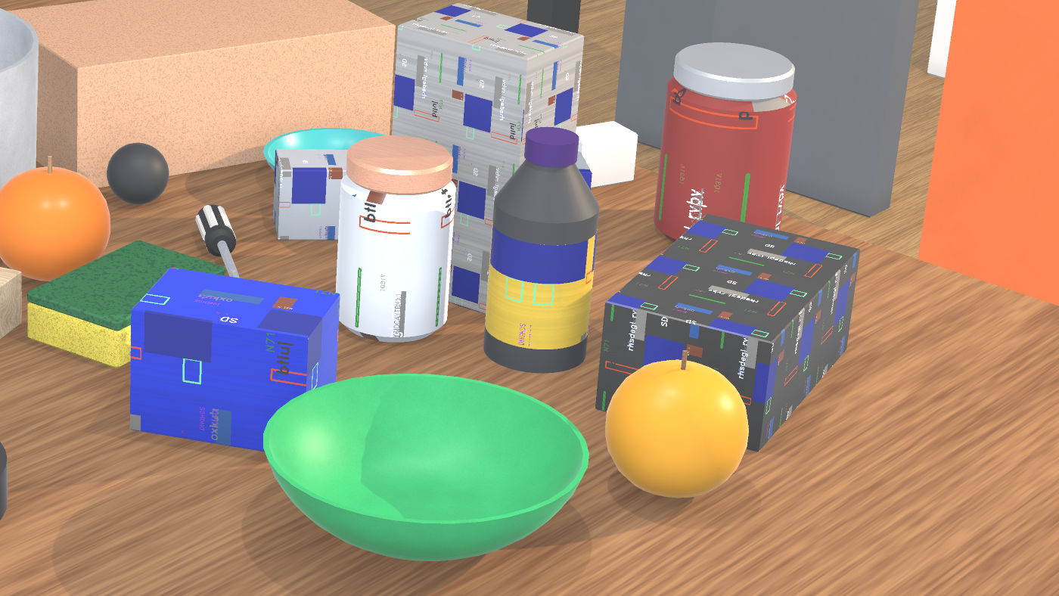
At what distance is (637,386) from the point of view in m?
1.260

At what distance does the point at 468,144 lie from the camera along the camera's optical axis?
1.446 meters

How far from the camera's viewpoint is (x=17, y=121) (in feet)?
4.907

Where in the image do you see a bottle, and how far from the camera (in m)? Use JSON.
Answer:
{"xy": [541, 259], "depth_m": 1.380}

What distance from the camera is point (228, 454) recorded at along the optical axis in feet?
4.228

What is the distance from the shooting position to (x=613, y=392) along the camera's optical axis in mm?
1362

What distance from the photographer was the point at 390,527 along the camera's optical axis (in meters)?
1.150

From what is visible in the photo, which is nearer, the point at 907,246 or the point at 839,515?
the point at 839,515

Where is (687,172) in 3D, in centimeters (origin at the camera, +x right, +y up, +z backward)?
(10.1, 8.0, -157.4)

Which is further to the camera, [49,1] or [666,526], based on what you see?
[49,1]

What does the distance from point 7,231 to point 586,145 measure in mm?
416

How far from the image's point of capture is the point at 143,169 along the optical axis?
157.4 cm

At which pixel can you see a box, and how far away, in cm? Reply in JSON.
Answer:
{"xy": [226, 355], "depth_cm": 127.6}

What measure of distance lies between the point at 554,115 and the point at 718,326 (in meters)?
0.197

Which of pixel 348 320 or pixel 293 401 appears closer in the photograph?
pixel 293 401

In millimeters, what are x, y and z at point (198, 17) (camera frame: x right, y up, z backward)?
(-227, 192, -1690)

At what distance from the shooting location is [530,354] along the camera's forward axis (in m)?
1.404

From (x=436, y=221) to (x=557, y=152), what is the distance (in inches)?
3.37

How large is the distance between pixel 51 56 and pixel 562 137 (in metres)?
0.402
